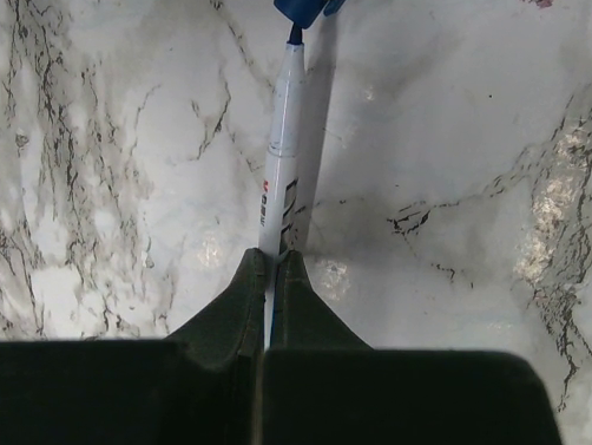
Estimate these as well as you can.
- deeper object, the spot at column 265, row 30 vs the spot at column 298, row 307: spot at column 265, row 30
- the white marker seen at column 284, row 152 depth (from camera) (centimeters): 12.6
- the spot at column 563, row 184 distance from lens (centimeters): 12.5
- depth reading for the spot at column 133, row 82 (centimeters): 15.5
- the white marker seen at column 284, row 152 → the spot at column 563, row 184 length (centimeters): 7.7
- the spot at column 182, row 203 distance from lens (centimeters): 16.7
- measured distance the spot at column 182, row 203 to the spot at column 288, row 144 (centimeters): 5.8
